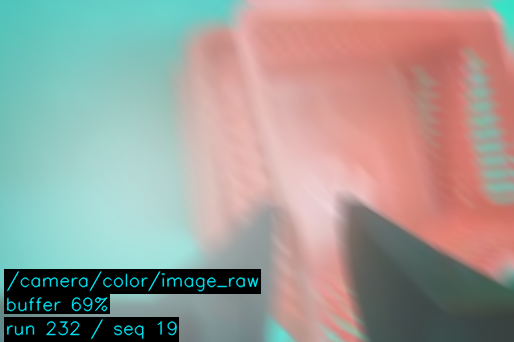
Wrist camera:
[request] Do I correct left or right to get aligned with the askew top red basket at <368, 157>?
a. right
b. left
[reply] a.
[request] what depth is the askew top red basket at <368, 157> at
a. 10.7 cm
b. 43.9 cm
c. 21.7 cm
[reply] c.
